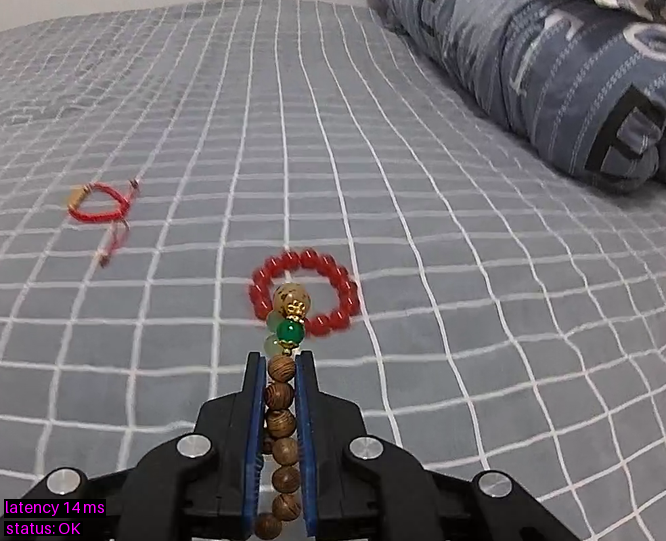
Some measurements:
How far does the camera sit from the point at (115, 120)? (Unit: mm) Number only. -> 499
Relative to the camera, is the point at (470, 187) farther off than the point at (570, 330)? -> yes
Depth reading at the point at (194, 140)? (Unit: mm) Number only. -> 461
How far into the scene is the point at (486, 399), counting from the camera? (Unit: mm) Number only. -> 235
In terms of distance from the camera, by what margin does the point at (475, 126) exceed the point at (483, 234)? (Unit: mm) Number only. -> 253
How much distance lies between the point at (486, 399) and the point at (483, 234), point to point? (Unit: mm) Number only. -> 159
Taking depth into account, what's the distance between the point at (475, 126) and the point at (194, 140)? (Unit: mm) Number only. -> 419
